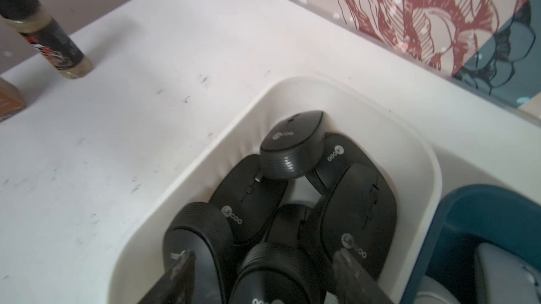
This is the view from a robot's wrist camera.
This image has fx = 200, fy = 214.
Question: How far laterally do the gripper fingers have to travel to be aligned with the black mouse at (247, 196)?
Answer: 17 millimeters to the left

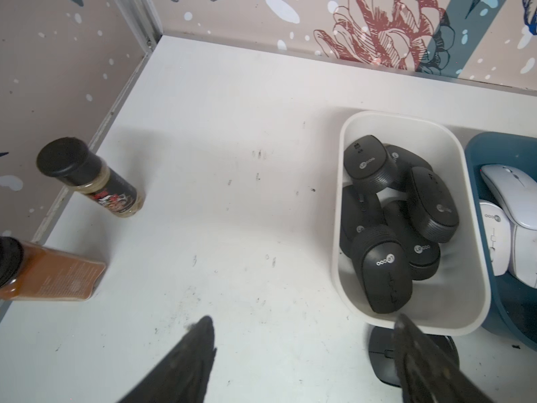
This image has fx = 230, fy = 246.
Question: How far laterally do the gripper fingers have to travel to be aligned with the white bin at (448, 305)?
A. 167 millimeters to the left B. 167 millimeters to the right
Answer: B

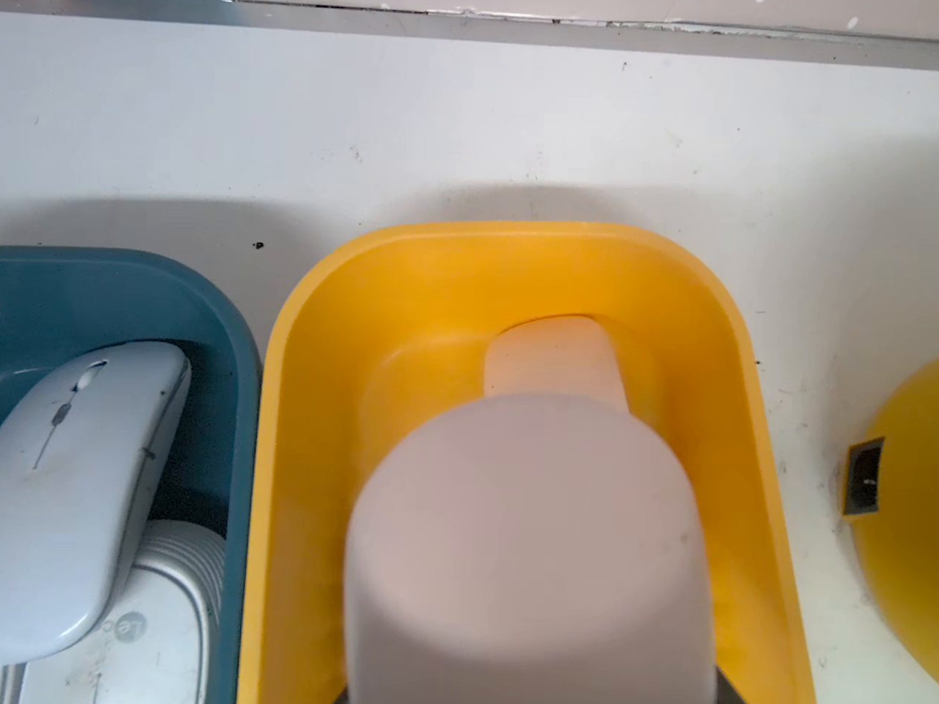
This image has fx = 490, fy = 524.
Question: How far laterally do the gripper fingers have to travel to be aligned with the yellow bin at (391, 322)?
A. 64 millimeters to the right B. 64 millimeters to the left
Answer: B

